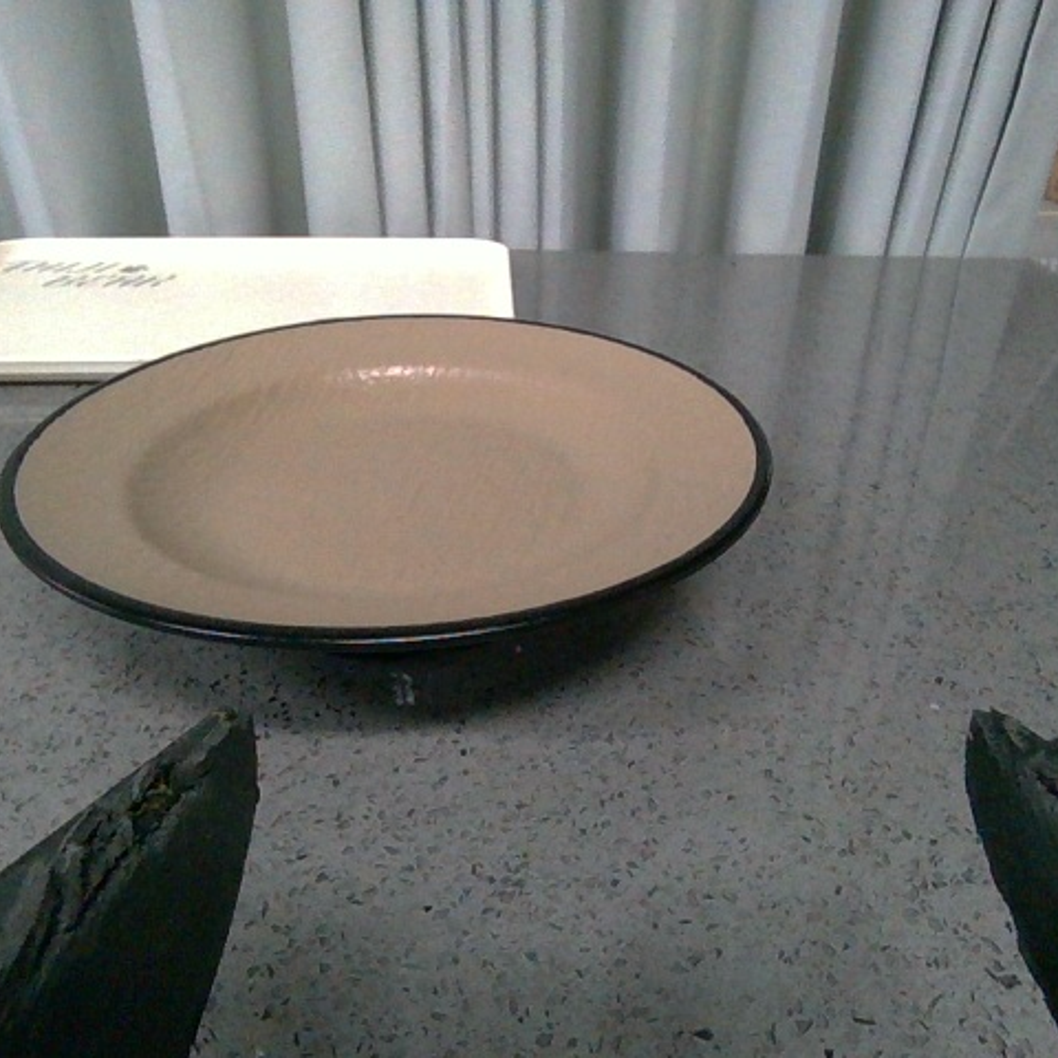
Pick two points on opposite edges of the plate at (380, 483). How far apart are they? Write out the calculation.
True size ≈ 20.6 cm
Edges: (1, 482), (768, 482)
Size in pixels = 768 - 1 = 767 px
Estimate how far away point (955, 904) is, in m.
0.180
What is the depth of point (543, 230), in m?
0.692
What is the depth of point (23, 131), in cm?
65.5
